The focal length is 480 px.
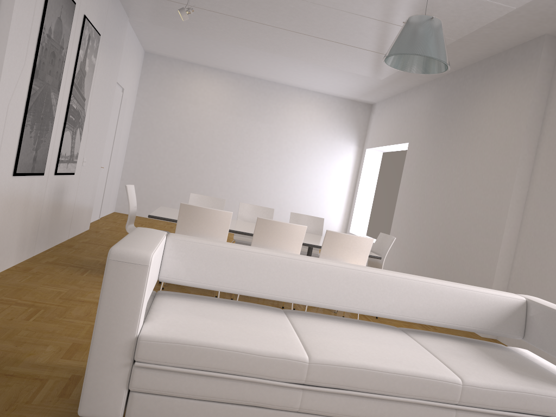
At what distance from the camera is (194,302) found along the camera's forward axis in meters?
2.65

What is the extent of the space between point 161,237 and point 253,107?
27.7 feet

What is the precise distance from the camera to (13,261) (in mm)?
4573

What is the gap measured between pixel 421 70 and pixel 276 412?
258cm

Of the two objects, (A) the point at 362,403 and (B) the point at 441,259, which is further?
(B) the point at 441,259

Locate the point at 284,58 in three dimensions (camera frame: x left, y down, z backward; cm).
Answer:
(-12, -250, -864)

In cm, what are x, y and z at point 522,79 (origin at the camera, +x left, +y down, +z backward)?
(-288, -140, -568)

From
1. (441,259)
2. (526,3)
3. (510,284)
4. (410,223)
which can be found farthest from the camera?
(410,223)

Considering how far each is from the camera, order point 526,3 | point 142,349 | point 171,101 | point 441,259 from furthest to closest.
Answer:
point 171,101 → point 441,259 → point 526,3 → point 142,349

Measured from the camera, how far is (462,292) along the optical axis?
2.94m

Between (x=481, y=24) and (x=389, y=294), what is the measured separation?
3.59m

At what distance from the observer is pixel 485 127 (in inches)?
246

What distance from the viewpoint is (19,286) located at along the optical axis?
399 cm

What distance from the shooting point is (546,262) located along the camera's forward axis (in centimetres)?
498

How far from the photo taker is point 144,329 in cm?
210

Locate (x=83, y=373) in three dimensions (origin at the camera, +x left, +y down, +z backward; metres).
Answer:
(1.09, 0.98, -2.69)

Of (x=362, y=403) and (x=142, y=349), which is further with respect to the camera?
(x=362, y=403)

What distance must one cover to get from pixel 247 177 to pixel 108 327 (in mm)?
8825

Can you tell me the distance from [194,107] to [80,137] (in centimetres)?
477

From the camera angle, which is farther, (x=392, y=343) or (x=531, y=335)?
(x=531, y=335)

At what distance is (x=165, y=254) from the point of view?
2649mm

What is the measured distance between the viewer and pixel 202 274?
2.67m

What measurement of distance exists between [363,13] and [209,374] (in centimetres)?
456
